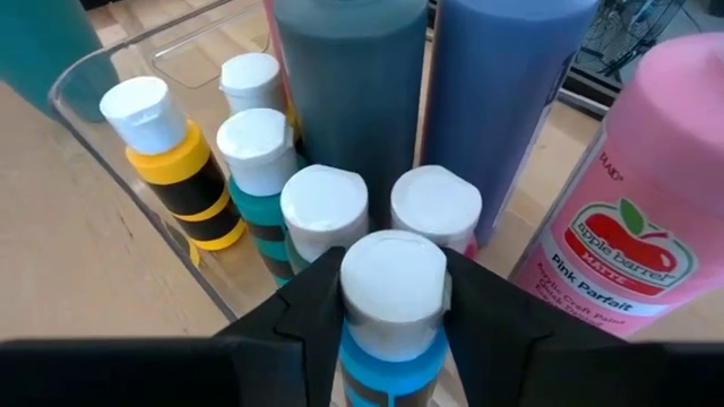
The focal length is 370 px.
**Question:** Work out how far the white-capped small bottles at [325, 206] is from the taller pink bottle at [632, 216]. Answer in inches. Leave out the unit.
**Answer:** 3.2

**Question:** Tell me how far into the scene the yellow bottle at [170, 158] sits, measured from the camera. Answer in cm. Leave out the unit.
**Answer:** 16.1

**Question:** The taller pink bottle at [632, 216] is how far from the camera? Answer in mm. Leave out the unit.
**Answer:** 93

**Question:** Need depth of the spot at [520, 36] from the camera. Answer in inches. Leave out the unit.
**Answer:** 4.3

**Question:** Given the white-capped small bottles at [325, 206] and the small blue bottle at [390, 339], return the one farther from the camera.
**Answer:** white-capped small bottles

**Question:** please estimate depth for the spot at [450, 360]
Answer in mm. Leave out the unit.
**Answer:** 177

